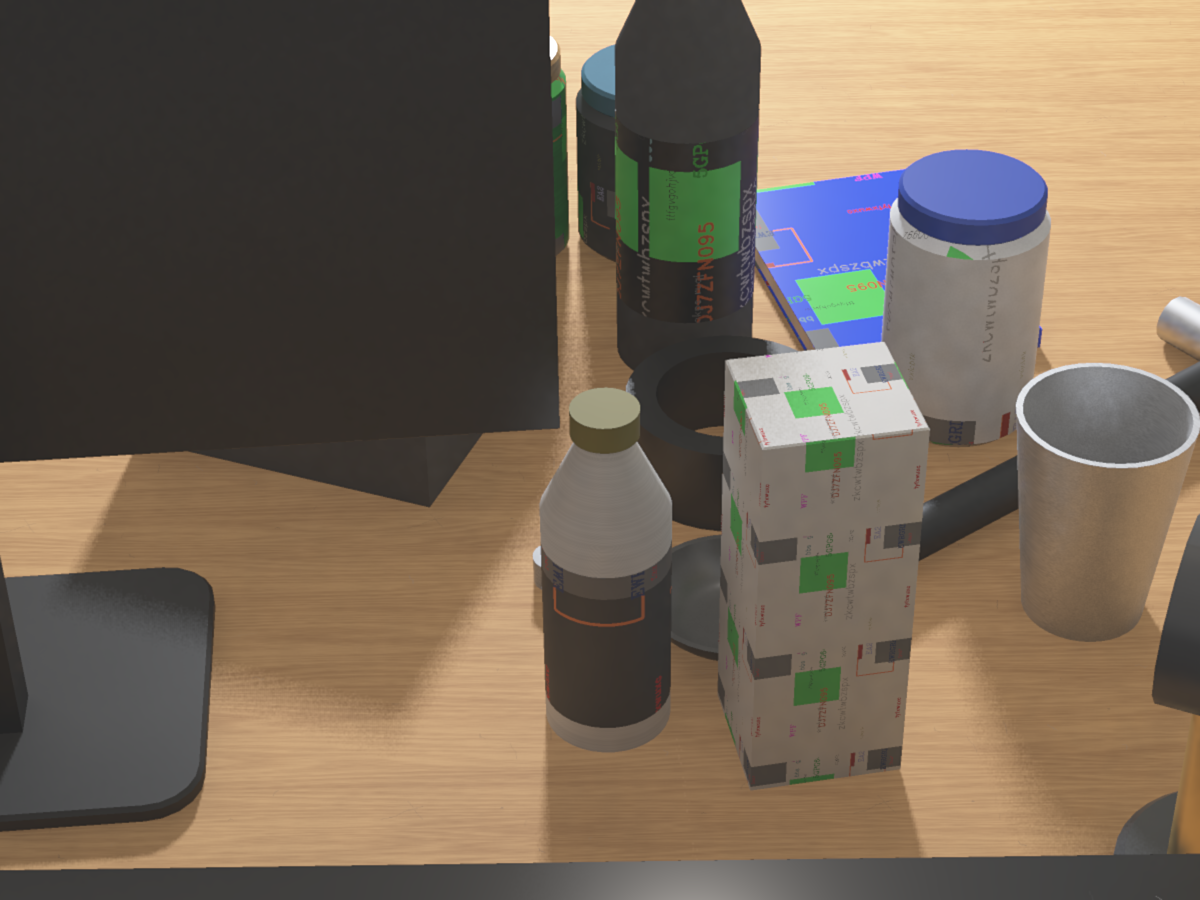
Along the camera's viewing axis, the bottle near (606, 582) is 103.8 cm out.
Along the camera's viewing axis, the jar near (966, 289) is 121.8 cm out.
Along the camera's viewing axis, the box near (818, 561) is 100.4 cm out.
